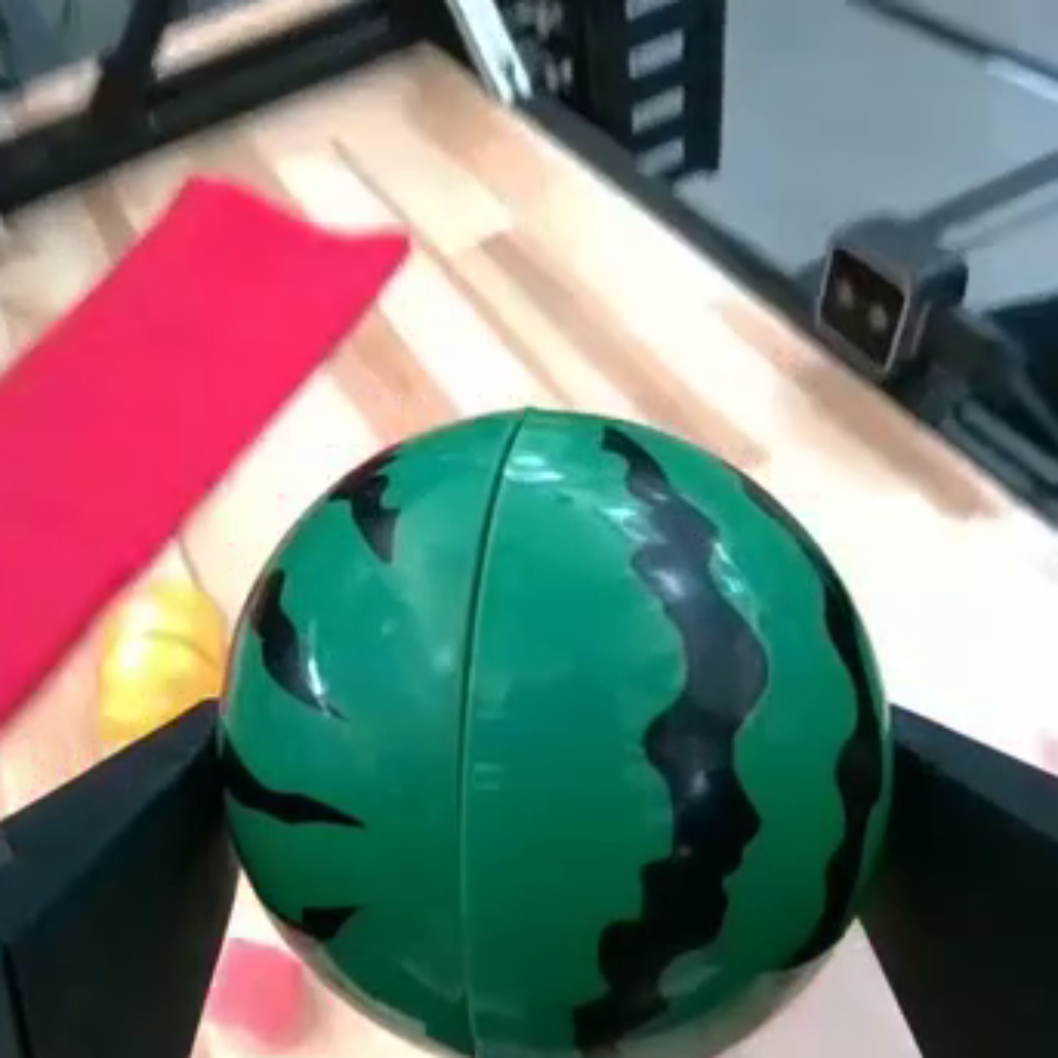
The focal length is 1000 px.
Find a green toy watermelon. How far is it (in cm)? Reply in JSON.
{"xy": [559, 744], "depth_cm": 7.1}
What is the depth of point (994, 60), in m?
2.042
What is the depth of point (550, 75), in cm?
72.6
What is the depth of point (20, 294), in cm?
56.0
